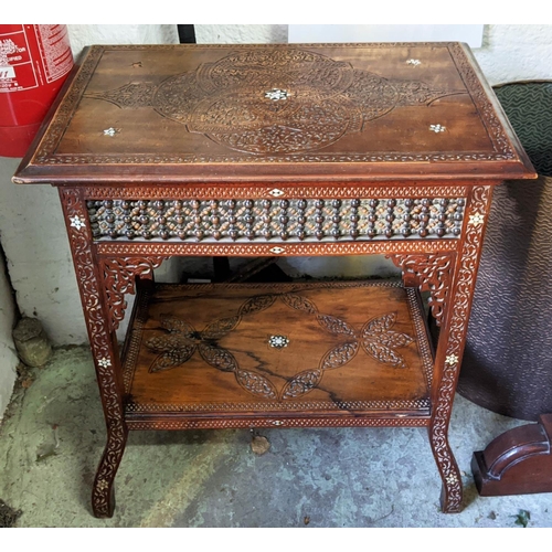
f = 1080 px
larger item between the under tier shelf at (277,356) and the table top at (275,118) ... table top
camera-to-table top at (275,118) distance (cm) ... 151
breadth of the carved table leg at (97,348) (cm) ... 4
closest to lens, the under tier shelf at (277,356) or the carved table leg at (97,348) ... carved table leg
